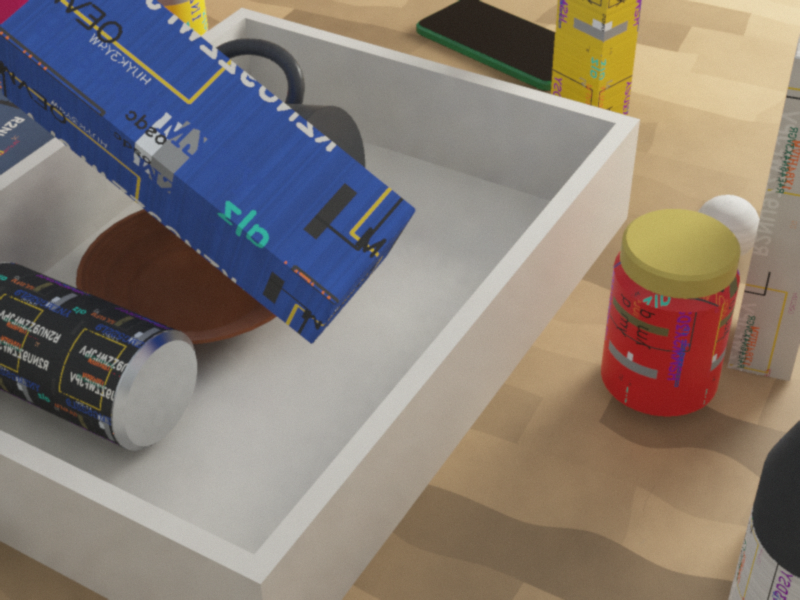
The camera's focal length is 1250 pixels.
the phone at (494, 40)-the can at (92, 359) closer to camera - The can.
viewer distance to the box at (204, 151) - 24 inches.
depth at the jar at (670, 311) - 25 inches.
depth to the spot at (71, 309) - 25 inches.
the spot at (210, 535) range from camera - 21 inches.
